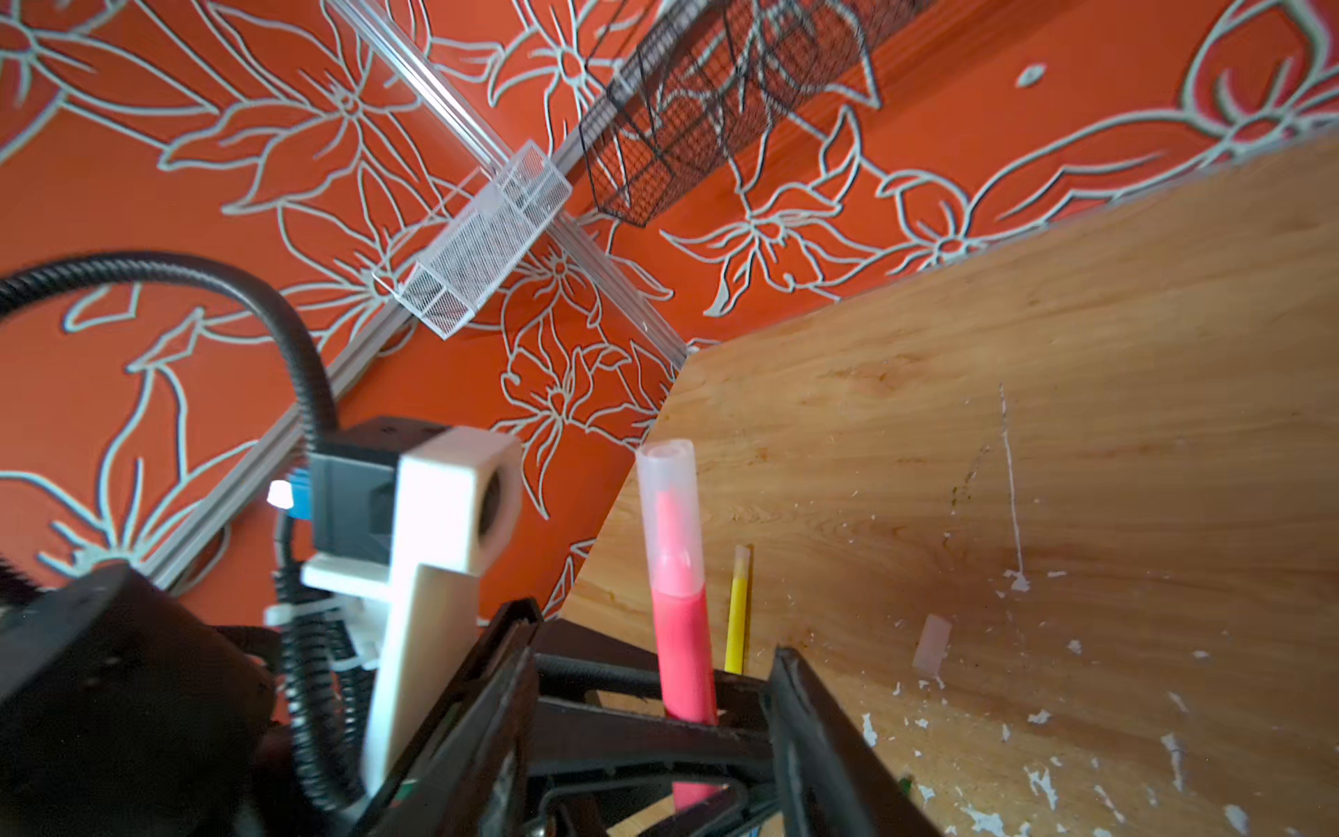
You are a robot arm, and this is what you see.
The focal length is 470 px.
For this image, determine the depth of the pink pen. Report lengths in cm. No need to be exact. That's 12 centimetres.
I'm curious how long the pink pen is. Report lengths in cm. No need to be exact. around 7 centimetres
